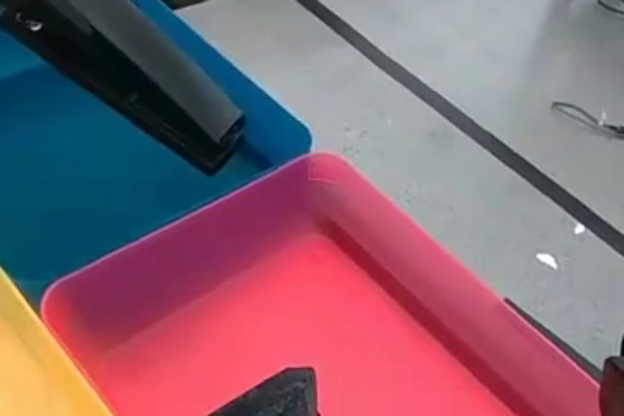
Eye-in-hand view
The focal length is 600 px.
Homework: in the wrist camera image, how far above or below the gripper axis is the stapler at x=138, y=71, in millimeters? No need to be exact. up 48
What advance is still needed to bring the fingertips level with the stapler at x=138, y=71, in millimeters? No need to be exact. Leave out the unit. 258
If the gripper were to line up with the stapler at x=138, y=71, would it shift left or right? left
